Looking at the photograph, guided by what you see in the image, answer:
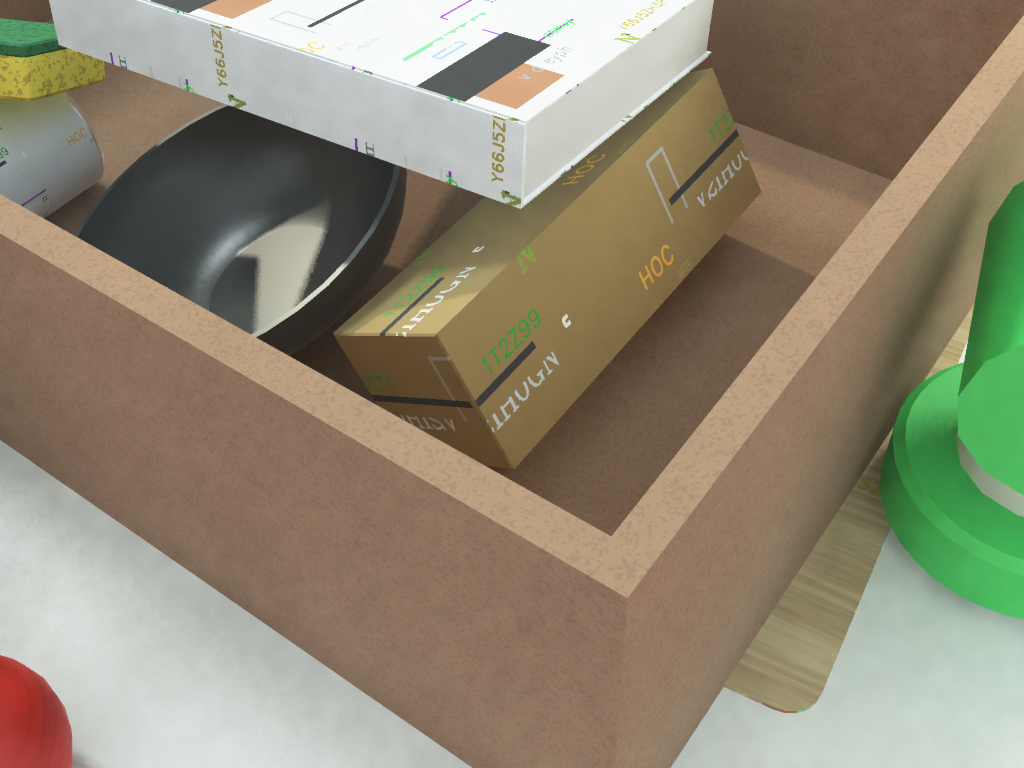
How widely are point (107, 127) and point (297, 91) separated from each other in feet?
0.861

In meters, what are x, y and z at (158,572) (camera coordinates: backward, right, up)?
(-0.490, -0.145, -0.078)

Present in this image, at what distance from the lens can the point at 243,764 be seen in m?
0.433

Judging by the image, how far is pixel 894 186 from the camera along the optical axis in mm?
374

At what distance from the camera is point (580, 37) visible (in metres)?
0.483

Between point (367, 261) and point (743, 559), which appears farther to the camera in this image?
point (367, 261)

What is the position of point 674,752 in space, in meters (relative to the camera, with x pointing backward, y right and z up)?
(-0.420, 0.057, -0.130)

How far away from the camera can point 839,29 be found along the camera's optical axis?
59.6 centimetres

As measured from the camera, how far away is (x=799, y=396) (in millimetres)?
339

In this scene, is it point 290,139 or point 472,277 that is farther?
point 290,139

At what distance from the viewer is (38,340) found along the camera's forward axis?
41.8 cm

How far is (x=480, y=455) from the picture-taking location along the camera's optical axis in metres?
0.481

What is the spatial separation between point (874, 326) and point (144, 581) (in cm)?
30.3

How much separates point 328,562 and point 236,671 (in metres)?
0.103

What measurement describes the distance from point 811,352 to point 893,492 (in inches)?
6.83

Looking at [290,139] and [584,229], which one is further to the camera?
[290,139]

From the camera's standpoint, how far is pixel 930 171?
0.378 meters
